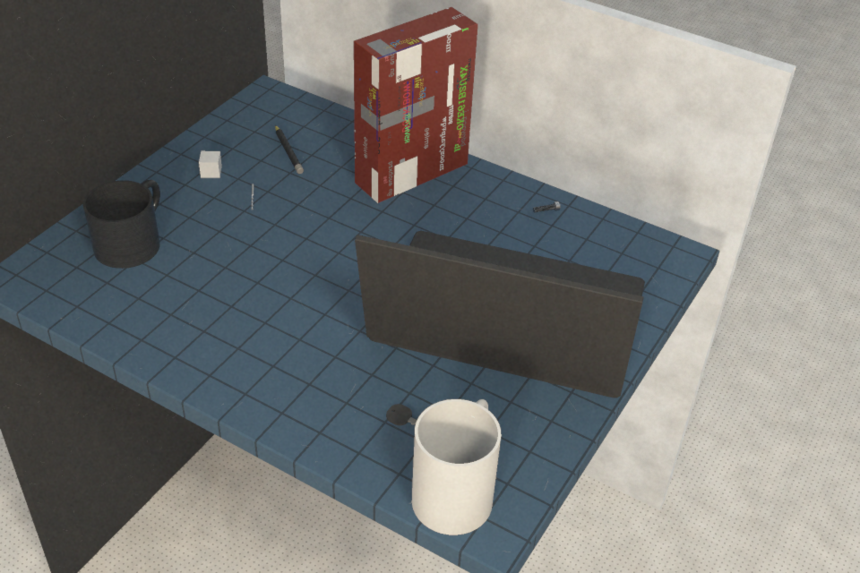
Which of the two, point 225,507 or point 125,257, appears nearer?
point 125,257

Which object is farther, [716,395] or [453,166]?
[716,395]

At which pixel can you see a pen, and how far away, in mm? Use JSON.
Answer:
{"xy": [288, 150], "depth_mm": 1608}

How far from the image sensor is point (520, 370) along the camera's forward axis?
129.6 cm

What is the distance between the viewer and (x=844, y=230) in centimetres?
261.9

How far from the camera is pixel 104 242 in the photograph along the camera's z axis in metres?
1.395

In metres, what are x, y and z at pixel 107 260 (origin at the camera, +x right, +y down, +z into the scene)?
(-0.415, -0.033, 1.416)

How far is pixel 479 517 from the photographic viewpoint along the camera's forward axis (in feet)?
3.729

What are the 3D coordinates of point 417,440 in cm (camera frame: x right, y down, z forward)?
(-1.2, 15.2, 108.4)

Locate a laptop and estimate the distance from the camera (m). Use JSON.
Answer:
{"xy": [501, 309], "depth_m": 1.206}

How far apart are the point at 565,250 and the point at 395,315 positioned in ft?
1.027

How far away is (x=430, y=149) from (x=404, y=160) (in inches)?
1.79

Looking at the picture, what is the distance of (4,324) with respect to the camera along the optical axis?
1472 millimetres

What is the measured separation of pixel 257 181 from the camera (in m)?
1.567

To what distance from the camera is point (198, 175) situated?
1571 mm

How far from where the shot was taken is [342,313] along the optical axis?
1.375 meters

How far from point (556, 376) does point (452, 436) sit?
183 mm

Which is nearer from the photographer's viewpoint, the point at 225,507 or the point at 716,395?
the point at 225,507

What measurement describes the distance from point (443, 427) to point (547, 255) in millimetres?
401
